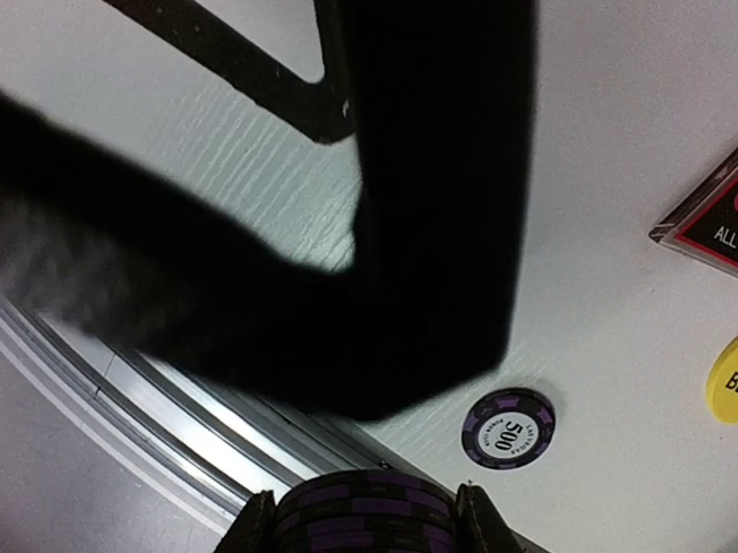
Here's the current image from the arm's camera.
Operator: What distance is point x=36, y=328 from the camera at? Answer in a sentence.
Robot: It's roughly 190 millimetres from the lens.
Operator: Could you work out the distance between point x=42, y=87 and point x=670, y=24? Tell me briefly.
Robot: About 259 millimetres.
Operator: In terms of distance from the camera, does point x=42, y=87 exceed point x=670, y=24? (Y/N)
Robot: Y
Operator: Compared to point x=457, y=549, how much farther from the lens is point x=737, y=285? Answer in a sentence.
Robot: The gap is 74 millimetres.
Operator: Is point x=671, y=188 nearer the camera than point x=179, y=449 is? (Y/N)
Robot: Y
